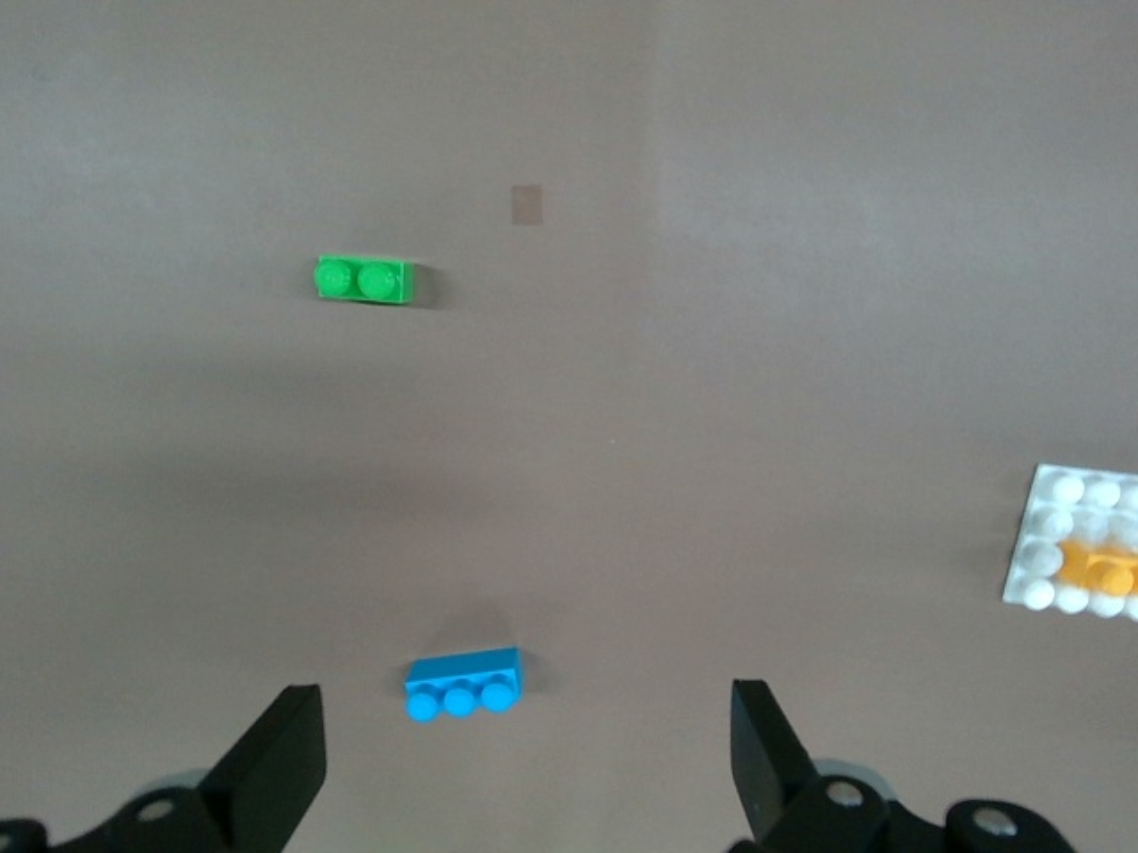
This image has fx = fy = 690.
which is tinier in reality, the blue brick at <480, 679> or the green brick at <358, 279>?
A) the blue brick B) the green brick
B
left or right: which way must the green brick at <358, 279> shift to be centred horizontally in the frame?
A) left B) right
B
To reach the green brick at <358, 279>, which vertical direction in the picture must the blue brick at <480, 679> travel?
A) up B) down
A
